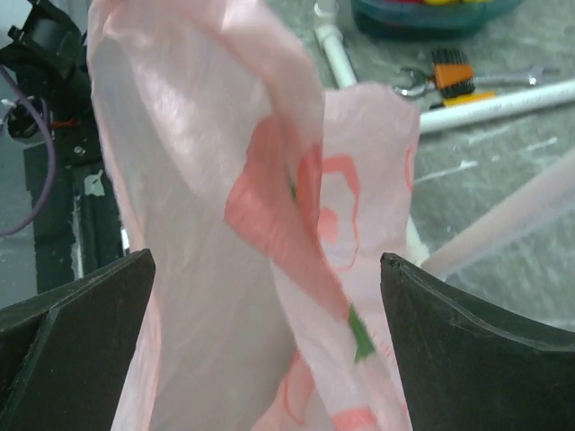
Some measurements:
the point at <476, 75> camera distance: 53.6 centimetres
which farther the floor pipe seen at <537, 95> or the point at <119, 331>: the floor pipe seen at <537, 95>
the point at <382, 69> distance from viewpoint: 54.9 centimetres
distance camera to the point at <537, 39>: 55.9 centimetres
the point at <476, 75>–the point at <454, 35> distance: 7.1 centimetres
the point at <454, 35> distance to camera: 55.6 centimetres
